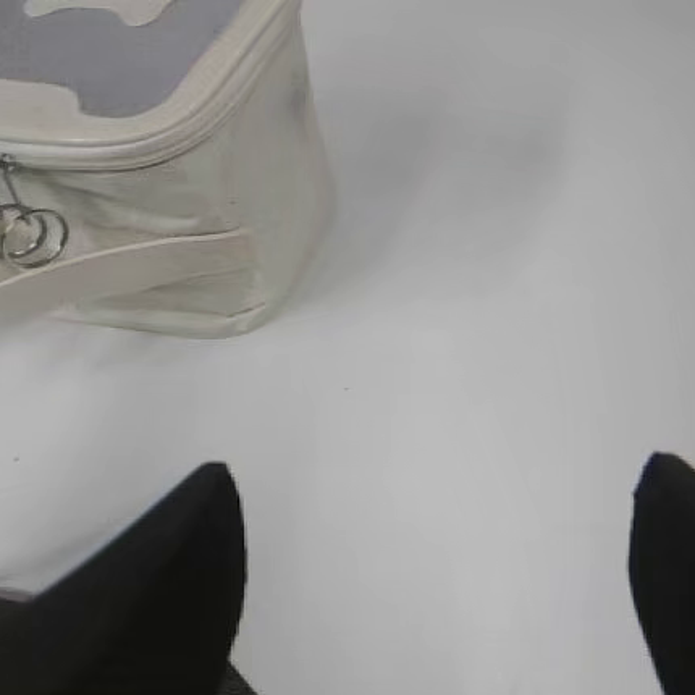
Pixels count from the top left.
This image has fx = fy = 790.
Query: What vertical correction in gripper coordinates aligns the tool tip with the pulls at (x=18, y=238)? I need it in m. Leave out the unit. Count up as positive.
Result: -0.026
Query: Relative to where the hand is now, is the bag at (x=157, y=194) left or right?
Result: left
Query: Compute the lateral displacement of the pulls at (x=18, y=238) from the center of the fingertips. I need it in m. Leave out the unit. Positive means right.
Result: -0.185
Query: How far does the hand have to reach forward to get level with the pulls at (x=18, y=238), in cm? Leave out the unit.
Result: 25.3
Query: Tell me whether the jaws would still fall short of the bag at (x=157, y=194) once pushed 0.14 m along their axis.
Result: yep
